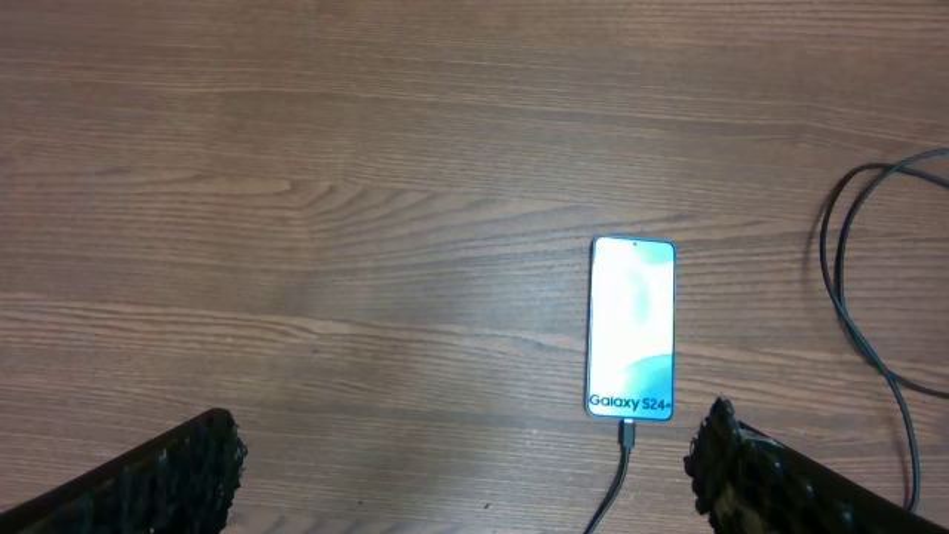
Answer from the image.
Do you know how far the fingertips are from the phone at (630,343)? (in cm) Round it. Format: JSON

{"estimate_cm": 35}

